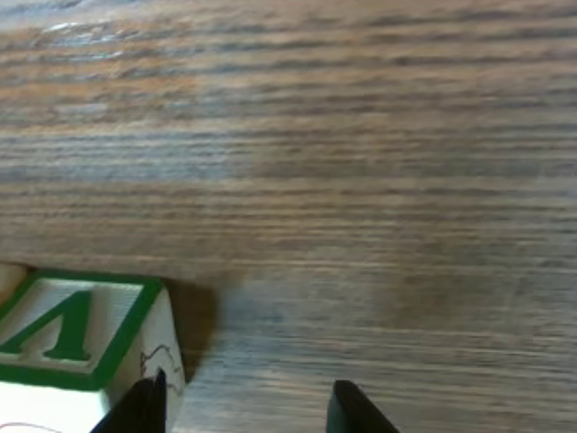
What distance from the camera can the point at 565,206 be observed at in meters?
0.090

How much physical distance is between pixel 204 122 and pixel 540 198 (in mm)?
53

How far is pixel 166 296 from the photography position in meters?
0.108

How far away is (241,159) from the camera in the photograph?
94mm

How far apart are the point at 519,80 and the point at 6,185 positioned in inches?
3.51

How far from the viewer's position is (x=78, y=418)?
0.086 metres

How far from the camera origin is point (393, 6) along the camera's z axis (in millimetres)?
79

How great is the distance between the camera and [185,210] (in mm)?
100

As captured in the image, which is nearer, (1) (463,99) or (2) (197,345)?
(1) (463,99)

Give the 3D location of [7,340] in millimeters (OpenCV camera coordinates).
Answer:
(-47, 21, 93)

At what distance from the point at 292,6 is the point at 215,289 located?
0.054 m

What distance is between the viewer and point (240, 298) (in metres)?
0.109

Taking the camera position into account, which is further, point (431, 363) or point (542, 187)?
point (431, 363)

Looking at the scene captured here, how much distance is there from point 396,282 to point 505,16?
0.046 m

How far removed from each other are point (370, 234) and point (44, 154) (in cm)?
5.9

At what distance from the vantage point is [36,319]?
3.86 inches

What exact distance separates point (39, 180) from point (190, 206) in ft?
0.095

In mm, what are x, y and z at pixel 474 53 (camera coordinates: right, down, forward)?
(26, -23, 80)

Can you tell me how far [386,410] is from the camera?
11.8 cm

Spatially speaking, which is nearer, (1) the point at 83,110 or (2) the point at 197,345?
(1) the point at 83,110

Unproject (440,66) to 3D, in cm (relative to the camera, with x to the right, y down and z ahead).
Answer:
(2.1, -2.1, 8.2)
